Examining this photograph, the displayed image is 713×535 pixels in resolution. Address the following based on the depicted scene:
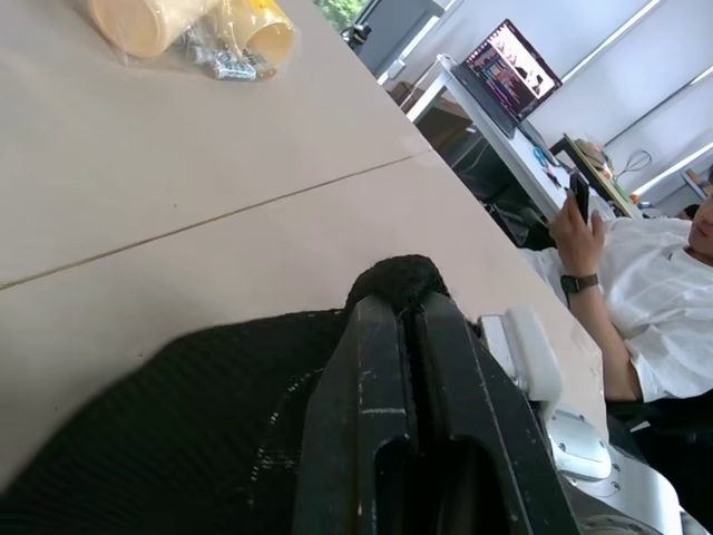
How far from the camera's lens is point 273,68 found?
15.50 inches

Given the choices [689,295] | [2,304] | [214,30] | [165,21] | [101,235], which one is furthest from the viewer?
[689,295]

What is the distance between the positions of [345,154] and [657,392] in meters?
0.819

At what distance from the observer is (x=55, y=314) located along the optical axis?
172 mm

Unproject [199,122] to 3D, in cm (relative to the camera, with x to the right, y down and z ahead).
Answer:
(-11.0, -10.3, 30.5)

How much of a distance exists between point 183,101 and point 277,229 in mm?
114

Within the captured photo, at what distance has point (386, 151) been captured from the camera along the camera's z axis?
50.1 cm

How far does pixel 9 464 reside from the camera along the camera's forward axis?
13.8 cm

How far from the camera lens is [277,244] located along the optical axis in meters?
0.284

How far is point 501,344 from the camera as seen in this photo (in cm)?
12.6

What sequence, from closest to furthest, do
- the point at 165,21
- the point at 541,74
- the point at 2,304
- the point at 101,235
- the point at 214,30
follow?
the point at 2,304, the point at 101,235, the point at 165,21, the point at 214,30, the point at 541,74

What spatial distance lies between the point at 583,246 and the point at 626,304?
0.152 m

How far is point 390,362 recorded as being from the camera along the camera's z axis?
6.7cm

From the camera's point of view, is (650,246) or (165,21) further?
(650,246)

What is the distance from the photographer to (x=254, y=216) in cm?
28.5

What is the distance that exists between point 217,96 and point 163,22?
68 mm

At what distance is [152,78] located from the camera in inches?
11.65

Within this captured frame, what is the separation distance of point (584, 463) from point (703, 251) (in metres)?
0.916

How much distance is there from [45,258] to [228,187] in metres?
0.123

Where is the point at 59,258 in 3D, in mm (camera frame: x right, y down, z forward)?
(-129, -5, 187)

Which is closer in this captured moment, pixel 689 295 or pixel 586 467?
pixel 586 467

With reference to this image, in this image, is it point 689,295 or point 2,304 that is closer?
point 2,304

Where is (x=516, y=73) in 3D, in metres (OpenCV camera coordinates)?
(0.536, -0.661, 1.464)
